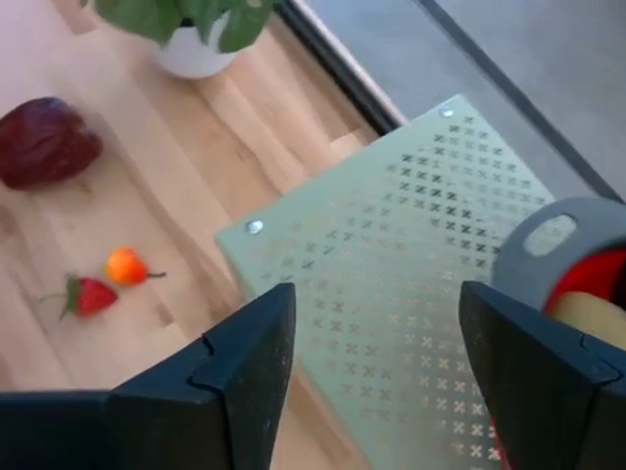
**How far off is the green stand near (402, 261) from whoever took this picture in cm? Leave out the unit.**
27

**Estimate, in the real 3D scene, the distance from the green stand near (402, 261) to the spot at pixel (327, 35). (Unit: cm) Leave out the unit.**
33

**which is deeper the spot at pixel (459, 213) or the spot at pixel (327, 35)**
spot at pixel (327, 35)

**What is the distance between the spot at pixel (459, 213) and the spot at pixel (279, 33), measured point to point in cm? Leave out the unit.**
33

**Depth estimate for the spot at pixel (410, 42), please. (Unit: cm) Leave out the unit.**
167

